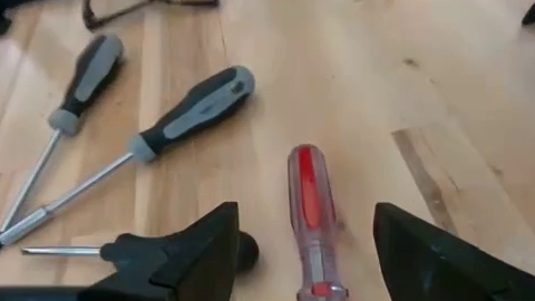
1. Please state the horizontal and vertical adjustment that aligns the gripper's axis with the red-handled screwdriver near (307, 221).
Right by 0.7 centimeters, down by 4.5 centimeters.
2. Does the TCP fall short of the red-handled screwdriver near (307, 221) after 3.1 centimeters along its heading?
Yes.
